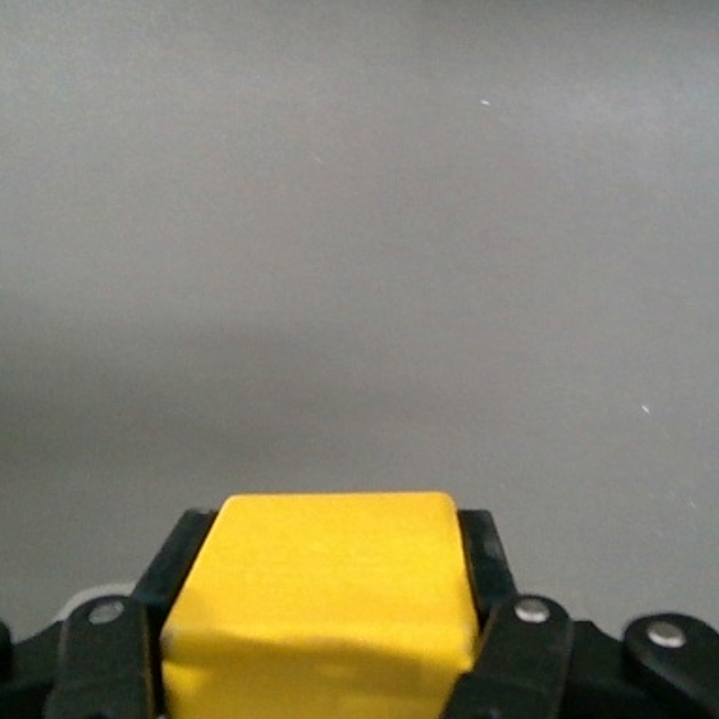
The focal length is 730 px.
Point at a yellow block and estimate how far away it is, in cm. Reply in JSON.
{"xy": [320, 627], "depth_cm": 10.5}
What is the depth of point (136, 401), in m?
0.60
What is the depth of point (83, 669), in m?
0.10
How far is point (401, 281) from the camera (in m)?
0.55
